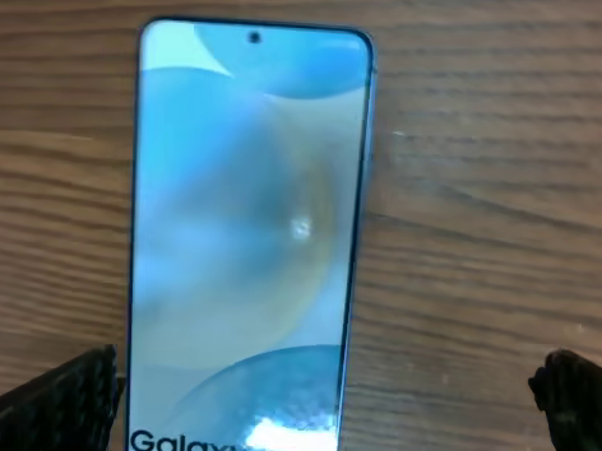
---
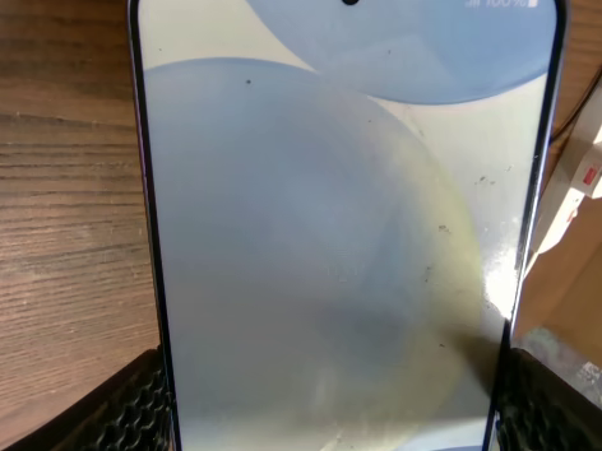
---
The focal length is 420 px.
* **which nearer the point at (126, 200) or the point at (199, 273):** the point at (199, 273)
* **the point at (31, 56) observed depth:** 140 millimeters
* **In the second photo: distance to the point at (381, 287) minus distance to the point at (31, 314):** -106 millimeters
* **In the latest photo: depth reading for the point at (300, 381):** 91 millimeters
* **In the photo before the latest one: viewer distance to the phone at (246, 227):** 134 millimeters
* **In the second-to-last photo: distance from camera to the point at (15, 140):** 148 millimeters
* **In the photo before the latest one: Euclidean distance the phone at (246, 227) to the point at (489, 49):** 97 millimeters
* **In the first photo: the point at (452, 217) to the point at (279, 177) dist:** 59 millimeters
